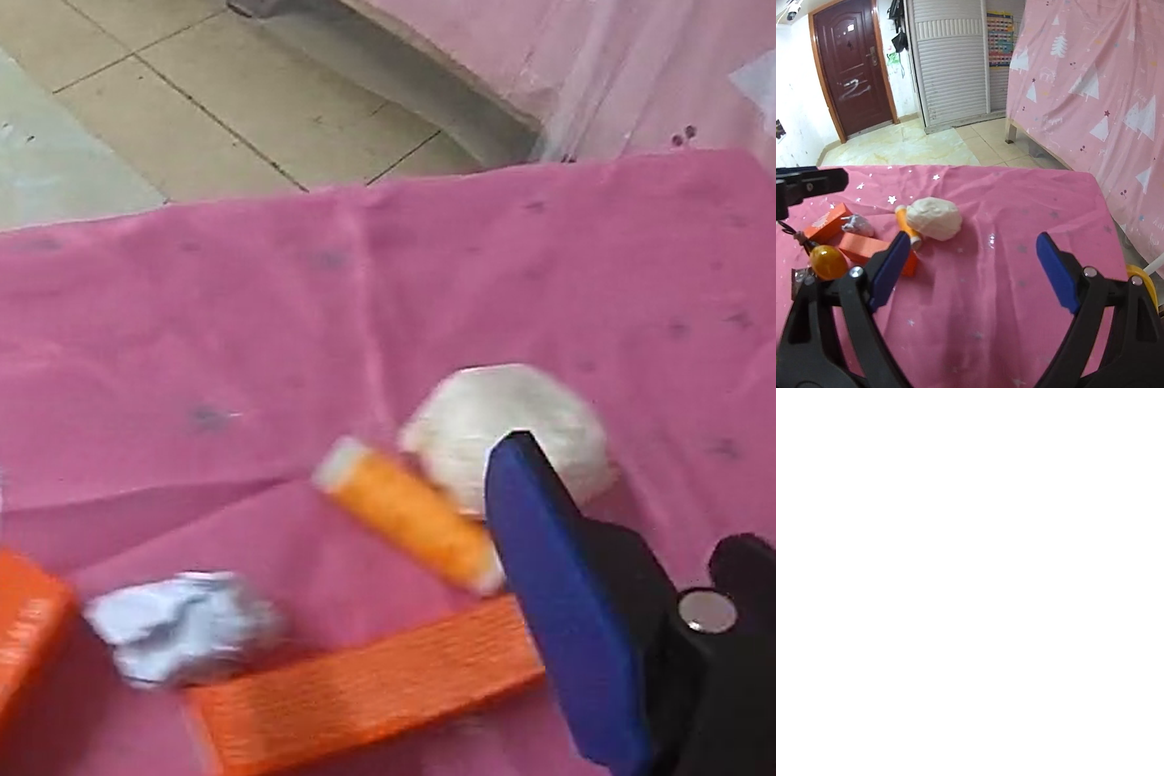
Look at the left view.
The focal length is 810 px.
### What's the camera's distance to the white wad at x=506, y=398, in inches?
Depth: 8.5 inches.

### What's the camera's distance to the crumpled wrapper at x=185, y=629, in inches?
Depth: 6.6 inches.

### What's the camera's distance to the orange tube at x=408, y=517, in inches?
Depth: 8.5 inches.

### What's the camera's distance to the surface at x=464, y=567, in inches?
Depth: 8.5 inches.

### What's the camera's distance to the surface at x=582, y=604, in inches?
Depth: 3.5 inches.

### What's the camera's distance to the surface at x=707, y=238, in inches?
Depth: 12.9 inches.

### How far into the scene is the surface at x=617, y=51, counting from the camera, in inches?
The camera is 40.4 inches from the surface at x=617, y=51.

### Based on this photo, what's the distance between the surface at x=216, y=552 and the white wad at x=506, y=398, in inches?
Straight line: 3.4 inches.

